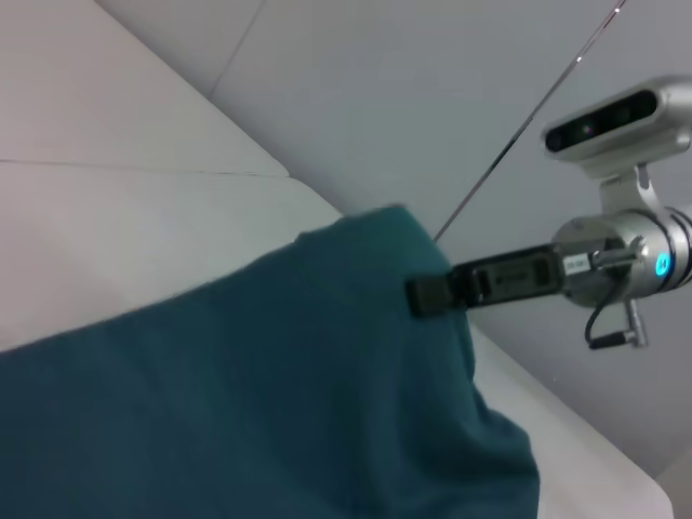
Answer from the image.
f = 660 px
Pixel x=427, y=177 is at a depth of 84 cm.
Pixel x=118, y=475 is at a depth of 29 cm.
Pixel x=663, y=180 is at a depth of 73 cm.
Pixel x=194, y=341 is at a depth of 40 cm.
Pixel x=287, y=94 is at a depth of 91 cm.
